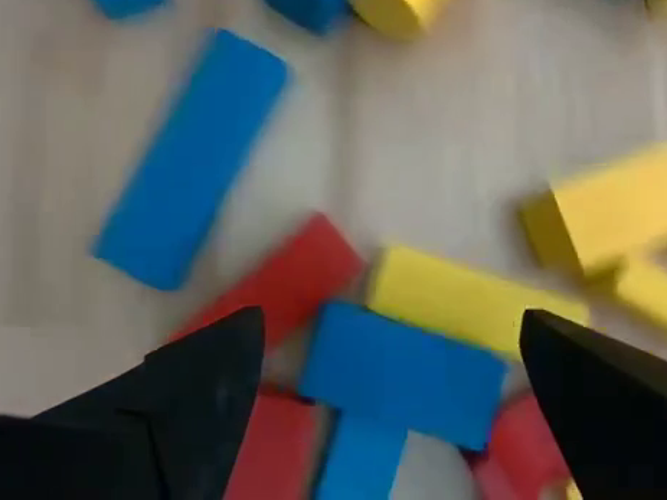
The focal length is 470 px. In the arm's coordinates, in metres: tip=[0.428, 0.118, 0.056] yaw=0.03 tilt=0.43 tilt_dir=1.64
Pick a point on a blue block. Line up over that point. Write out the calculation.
Blue block: at (405, 373)
Going straight down, the gripper lands at: (388, 310)
Error right in the picture ~ 0.005 m
Error up in the picture ~ -0.019 m
Picture right, in the arm's axes = (cos(yaw), sin(yaw)) = (cos(0.03), sin(0.03)) = (1.000, 0.030)
Picture up, in the arm's axes = (-sin(yaw), cos(yaw)) = (-0.030, 1.000)
Move = error right * picture right + error up * picture up = 0.005 * (1.000, 0.030) + (-0.019) * (-0.030, 1.000) = (0.006, -0.019) m
Target = tip + move = (0.428, 0.118) + (0.006, -0.019) = (0.434, 0.099) m
Distance to move = sqrt(0.006**2 + (-0.019)**2) = 0.01992 m
Already lined up (within 0.02 m)? 0.01992 < 0.02, so yes
